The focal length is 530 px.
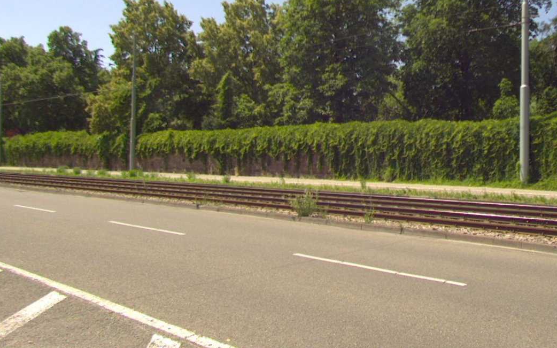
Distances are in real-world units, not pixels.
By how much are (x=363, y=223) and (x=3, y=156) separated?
64281mm

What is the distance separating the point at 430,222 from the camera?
1169cm

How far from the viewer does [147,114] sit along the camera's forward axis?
4467cm

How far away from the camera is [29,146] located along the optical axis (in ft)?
195

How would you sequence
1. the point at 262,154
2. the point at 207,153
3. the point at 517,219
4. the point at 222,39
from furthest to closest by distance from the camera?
the point at 222,39
the point at 207,153
the point at 262,154
the point at 517,219

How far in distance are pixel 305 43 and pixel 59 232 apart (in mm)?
23514

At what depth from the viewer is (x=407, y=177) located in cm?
2452

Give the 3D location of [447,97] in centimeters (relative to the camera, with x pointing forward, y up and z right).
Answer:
(3174, 461, 1041)

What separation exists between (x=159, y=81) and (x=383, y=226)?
37.9m

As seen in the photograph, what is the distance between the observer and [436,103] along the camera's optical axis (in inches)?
1248

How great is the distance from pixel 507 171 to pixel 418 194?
16.4ft

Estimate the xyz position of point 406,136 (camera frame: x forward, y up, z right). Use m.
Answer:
(24.42, 1.71, 6.03)

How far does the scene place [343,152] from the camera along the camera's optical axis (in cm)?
2750

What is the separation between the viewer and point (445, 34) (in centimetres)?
2919

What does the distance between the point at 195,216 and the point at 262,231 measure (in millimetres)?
3123

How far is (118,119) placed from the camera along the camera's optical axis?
147 ft

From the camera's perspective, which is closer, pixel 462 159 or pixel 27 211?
pixel 27 211

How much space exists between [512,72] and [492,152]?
12.5 metres

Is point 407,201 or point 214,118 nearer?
point 407,201

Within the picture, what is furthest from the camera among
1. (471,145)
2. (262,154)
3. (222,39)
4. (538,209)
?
(222,39)

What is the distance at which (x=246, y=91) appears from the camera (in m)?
44.0

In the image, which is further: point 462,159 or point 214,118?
point 214,118

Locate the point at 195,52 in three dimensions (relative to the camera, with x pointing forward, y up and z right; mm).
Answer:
(48113, 10538, -7224)
